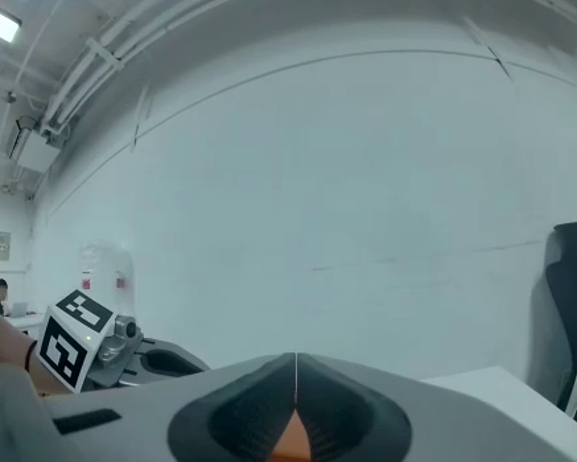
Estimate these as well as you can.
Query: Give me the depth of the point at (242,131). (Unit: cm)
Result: 93.9
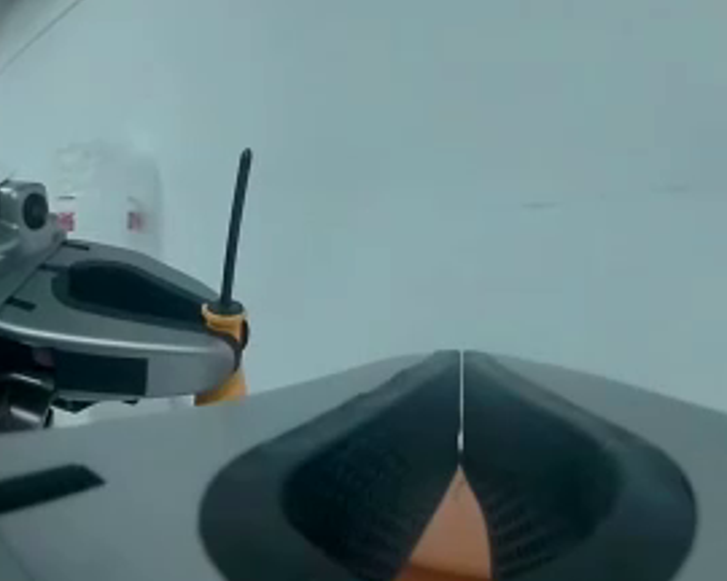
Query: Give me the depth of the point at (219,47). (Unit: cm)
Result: 101.8
